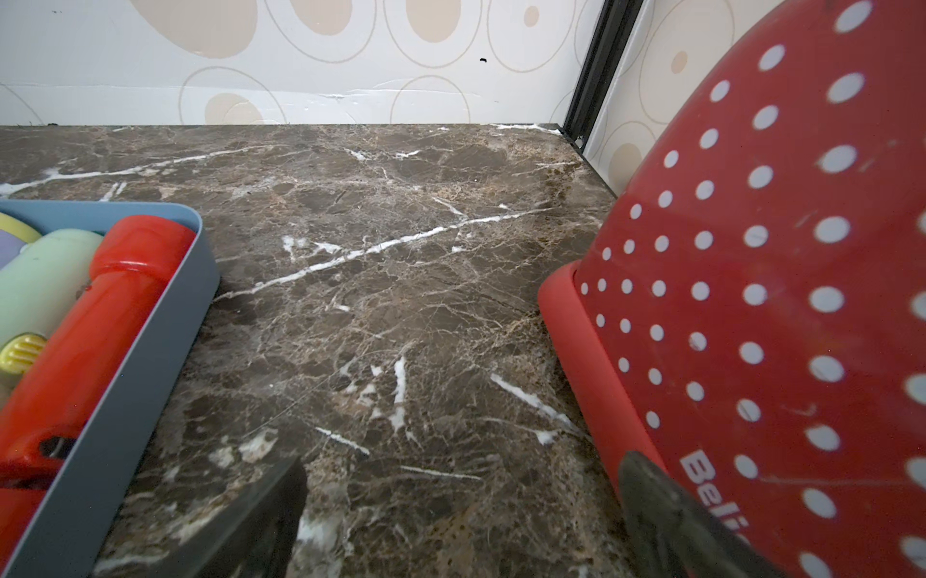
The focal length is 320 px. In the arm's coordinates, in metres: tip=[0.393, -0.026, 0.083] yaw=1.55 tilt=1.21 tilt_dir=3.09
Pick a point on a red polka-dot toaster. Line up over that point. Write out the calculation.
Red polka-dot toaster: at (734, 318)
Where the gripper would land: (447, 520)
Error right in the image ≈ 0.086 m
Error up in the image ≈ 0.038 m
Image right, in the arm's axes = (cos(yaw), sin(yaw)) = (cos(1.55), sin(1.55)) = (0.021, 1.000)
Image up, in the arm's axes = (-sin(yaw), cos(yaw)) = (-1.000, 0.021)
Move = error right × image right + error up × image up = 0.086 × (0.021, 1.000) + 0.038 × (-1.000, 0.021) = (-0.036, 0.087) m
New position = tip + move = (0.393, -0.026) + (-0.036, 0.087) = (0.357, 0.061) m
Length of the move = √((-0.036)² + 0.087²) = 0.094 m
Lined up to begin with (within 0.02 m)? 0.094 ≥ 0.02, so no
